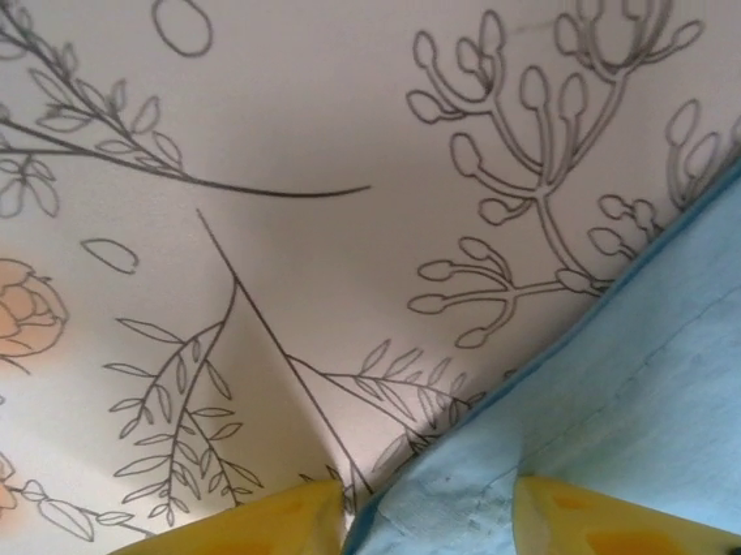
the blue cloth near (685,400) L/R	right
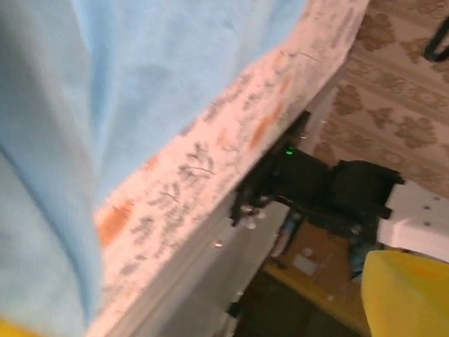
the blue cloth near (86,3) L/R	left
